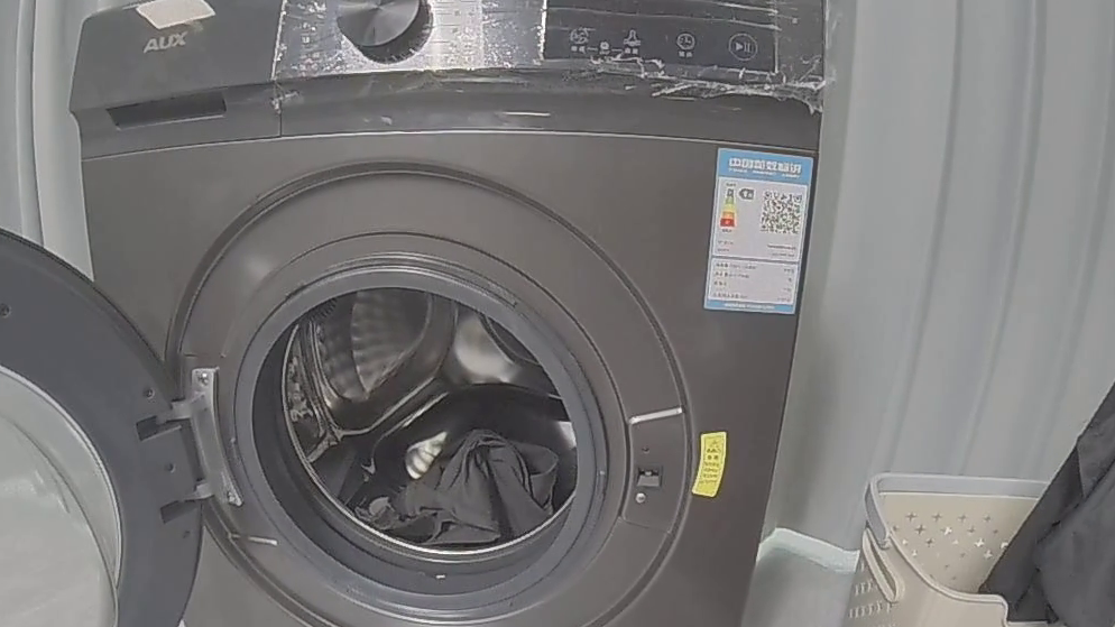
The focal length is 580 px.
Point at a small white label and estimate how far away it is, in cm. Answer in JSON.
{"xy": [762, 194], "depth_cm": 38.1}
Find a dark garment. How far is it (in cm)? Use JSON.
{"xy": [1114, 535], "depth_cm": 36.0}
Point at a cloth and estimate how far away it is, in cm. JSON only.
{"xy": [493, 487], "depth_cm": 66.8}
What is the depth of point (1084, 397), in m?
1.00
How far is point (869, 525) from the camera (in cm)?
66.9
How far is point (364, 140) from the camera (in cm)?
37.7
